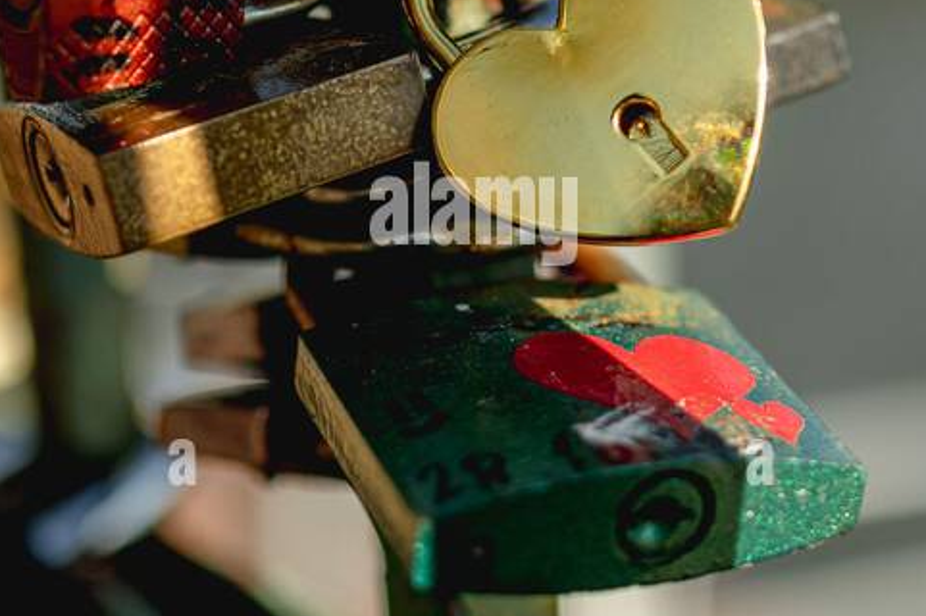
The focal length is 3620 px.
1. Taking depth into account, what's the distance between the gold heart-shaped padlock @ x=607, y=83 and the brass padlock @ x=208, y=141?
A. 8 centimeters
B. 12 centimeters
C. 5 centimeters
D. 3 centimeters
C. 5 centimeters
